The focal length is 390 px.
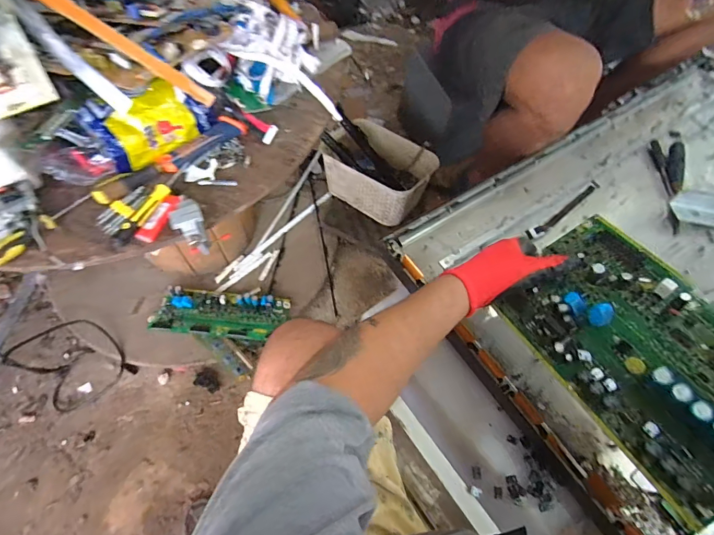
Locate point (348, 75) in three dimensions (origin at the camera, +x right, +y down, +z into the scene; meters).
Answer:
(-0.029, -0.660, 1.328)

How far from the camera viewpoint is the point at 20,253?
1.504ft

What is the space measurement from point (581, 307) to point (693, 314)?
0.357 ft

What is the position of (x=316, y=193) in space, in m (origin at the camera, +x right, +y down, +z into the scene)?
(-0.115, -0.209, 1.092)

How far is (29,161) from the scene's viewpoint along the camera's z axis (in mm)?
495

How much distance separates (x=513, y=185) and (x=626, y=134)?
263 millimetres

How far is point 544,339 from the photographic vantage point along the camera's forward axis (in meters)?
0.443

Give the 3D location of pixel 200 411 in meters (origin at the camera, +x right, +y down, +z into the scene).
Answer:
(-0.351, 0.324, 0.866)

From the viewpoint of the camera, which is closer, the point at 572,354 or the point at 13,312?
the point at 572,354

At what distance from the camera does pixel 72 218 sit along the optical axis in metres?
0.491

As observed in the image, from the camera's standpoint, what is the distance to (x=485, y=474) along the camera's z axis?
0.541 meters

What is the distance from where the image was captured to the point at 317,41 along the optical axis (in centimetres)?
64.0

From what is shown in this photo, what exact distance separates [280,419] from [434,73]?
0.954 m

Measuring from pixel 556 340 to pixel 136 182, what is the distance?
1.822 feet

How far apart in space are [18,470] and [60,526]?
152 millimetres

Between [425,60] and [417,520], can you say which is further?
[425,60]

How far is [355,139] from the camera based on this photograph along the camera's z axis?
1041mm

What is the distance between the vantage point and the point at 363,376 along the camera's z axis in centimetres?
35.4

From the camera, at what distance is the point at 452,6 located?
89.1cm

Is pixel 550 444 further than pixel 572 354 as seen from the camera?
Yes

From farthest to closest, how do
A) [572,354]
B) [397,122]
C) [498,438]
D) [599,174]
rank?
[397,122], [599,174], [498,438], [572,354]

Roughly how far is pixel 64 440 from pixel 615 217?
1.205 m

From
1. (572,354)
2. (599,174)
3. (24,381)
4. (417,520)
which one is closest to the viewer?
(572,354)
